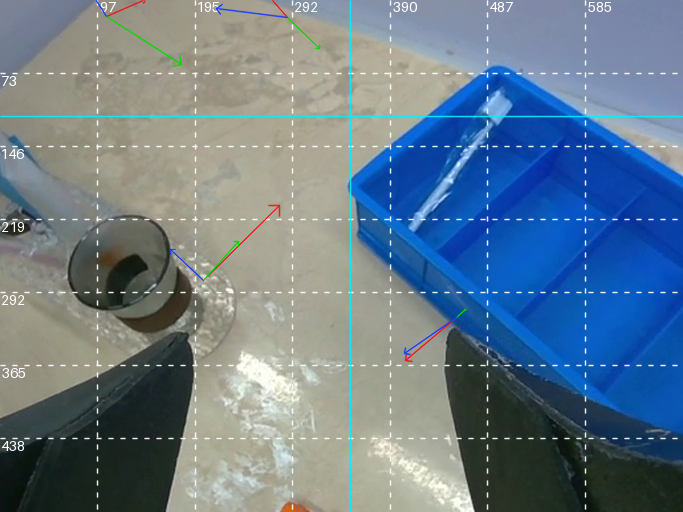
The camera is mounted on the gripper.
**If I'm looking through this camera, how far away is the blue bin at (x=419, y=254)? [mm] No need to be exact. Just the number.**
415

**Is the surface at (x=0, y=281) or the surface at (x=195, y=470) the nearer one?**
surface at (x=195, y=470)

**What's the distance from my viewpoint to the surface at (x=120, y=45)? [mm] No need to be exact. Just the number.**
681

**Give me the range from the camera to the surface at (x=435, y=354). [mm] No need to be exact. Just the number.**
458

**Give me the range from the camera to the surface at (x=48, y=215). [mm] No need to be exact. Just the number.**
433

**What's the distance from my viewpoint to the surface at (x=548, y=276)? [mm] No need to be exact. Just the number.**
480

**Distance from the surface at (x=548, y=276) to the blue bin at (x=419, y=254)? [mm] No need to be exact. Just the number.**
144

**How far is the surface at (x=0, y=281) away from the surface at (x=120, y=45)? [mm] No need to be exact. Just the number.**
346

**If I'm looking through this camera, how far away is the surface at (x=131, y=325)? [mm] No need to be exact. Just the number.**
430

